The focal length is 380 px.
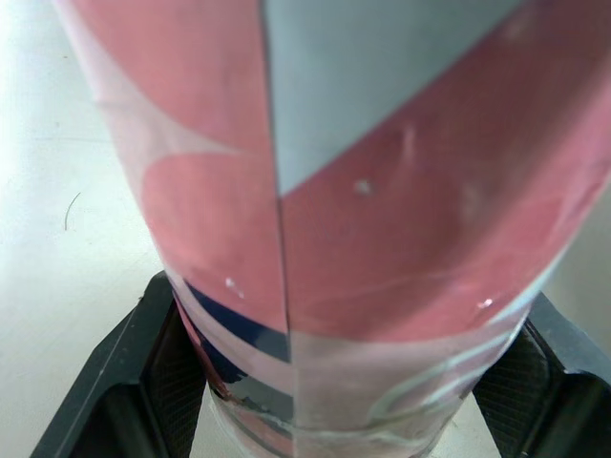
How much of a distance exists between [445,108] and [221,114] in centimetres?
3.7

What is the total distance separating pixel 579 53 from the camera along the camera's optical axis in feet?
0.220

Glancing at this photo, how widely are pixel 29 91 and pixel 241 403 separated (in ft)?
0.492

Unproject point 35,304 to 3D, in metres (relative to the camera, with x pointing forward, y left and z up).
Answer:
(0.109, 0.079, -0.022)

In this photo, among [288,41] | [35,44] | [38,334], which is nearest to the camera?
[288,41]

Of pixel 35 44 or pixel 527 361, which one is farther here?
pixel 35 44

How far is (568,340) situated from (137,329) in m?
0.073

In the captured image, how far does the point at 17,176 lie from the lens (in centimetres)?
12.8

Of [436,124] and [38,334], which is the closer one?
[436,124]

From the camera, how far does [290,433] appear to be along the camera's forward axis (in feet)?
0.207

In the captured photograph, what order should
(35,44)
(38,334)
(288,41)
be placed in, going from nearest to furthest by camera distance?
(288,41)
(38,334)
(35,44)

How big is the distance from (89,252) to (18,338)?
2.9 centimetres

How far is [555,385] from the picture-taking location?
5.9 cm

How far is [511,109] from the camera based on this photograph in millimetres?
66

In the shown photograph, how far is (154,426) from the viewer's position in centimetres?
6.1

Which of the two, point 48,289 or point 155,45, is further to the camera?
point 48,289

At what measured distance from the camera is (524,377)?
0.064 meters

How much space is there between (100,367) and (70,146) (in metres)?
0.103

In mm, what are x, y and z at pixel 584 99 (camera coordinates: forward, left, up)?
(79, -60, 27)

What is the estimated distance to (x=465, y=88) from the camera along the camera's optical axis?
6.2cm

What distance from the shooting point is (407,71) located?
2.38 inches

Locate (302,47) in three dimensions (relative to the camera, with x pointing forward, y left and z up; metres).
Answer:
(0.053, 0.000, 0.026)

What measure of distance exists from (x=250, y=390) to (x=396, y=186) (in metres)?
0.041
